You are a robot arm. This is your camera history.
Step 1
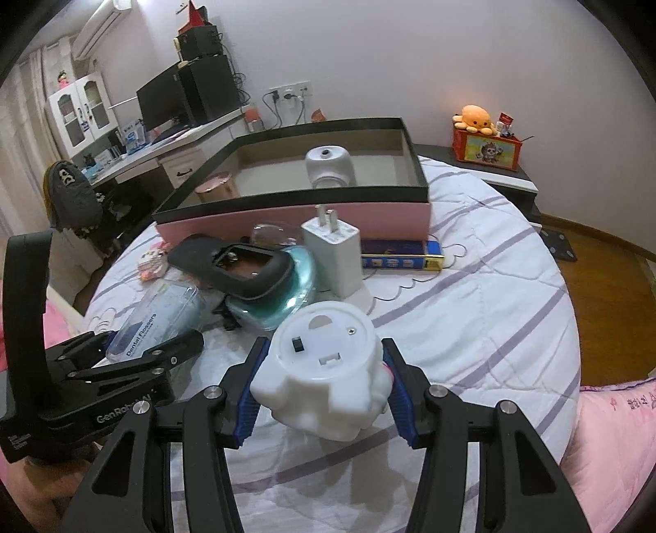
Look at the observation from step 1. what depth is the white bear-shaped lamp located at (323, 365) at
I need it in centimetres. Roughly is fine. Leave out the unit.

8

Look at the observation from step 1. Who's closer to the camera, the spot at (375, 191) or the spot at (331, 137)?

spot at (375, 191)

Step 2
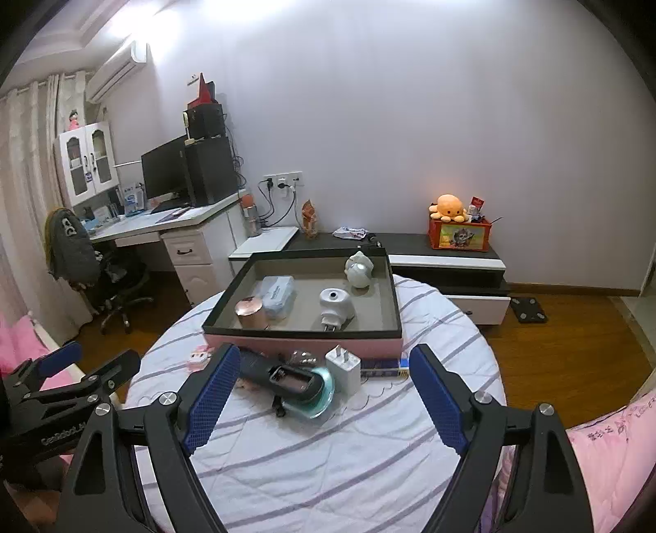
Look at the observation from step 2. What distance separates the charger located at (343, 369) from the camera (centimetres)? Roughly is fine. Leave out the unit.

27

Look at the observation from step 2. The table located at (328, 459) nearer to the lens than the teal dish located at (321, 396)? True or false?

true

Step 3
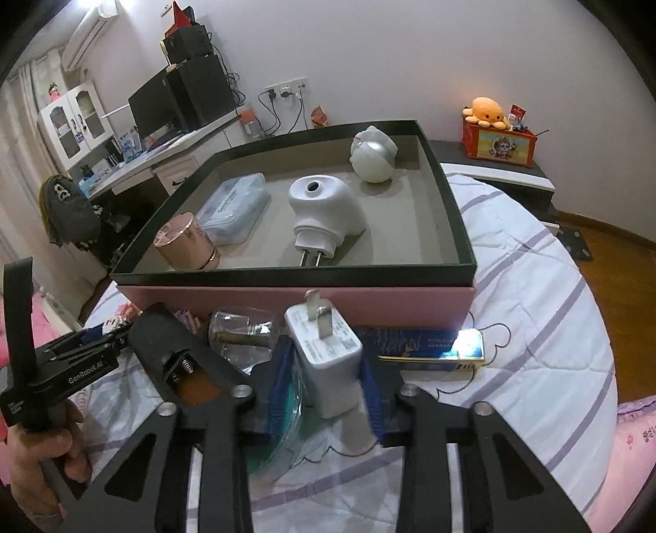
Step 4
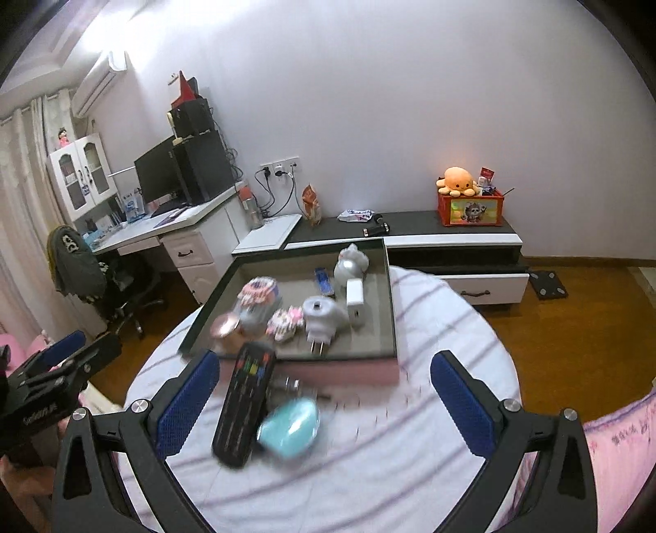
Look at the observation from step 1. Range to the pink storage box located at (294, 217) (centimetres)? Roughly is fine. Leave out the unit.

20

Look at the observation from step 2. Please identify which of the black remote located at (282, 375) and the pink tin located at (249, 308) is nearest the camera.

black remote

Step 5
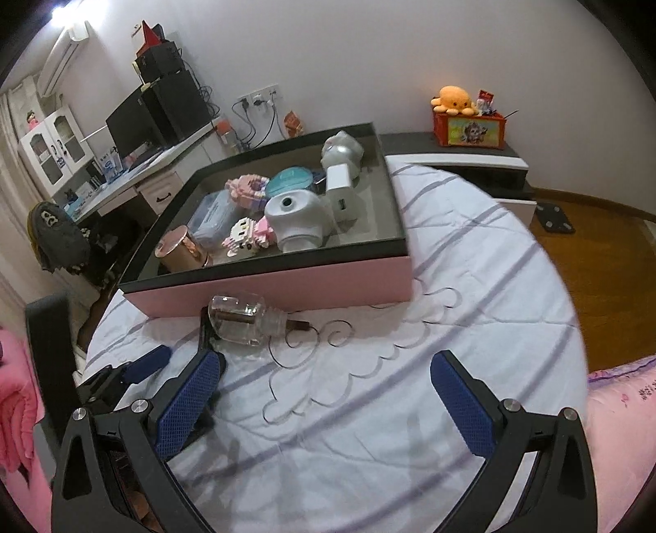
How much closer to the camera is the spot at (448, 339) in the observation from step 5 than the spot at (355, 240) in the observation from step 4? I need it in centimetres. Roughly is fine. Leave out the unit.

27

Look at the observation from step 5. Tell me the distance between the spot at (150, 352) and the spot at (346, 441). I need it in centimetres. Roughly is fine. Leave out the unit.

18

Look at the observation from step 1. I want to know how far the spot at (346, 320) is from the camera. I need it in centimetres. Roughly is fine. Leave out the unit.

10

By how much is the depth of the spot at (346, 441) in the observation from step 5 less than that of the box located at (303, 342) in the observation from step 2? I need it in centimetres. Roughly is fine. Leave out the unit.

19

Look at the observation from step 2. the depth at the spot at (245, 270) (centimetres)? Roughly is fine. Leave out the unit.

48

